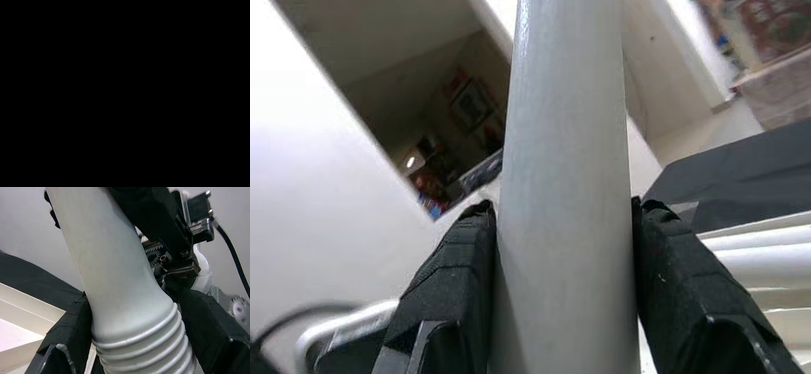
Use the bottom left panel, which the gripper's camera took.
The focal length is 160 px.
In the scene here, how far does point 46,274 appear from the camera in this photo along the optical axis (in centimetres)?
52.0

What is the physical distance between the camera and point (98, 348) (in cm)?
7.7

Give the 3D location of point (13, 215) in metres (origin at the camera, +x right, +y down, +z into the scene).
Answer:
(-0.401, -0.222, 0.553)

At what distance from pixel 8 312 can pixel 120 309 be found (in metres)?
0.283

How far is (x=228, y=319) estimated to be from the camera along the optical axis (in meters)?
0.064

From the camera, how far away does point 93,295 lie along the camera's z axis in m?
0.079

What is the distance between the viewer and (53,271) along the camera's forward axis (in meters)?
0.585

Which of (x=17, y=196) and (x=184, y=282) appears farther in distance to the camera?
(x=17, y=196)

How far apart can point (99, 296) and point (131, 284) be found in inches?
0.67

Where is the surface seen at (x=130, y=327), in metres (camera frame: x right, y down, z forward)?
(0.001, 0.021, 0.068)

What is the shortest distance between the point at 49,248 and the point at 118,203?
573mm

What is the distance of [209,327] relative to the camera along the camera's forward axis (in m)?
0.067

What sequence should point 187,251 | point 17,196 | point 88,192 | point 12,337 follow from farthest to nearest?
point 17,196, point 12,337, point 187,251, point 88,192

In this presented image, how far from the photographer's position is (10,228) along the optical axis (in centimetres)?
56.2

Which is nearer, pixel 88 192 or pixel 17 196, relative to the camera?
pixel 88 192

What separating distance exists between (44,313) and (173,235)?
0.917ft

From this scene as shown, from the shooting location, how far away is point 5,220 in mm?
558

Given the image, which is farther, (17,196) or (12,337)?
(17,196)

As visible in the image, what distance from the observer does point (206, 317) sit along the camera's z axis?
69 mm

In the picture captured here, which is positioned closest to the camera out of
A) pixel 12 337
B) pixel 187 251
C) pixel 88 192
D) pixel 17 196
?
pixel 88 192

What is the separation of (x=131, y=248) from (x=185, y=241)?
0.041 m

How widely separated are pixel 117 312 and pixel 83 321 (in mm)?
16

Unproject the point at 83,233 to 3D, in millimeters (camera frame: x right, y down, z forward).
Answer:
(-20, -20, 71)
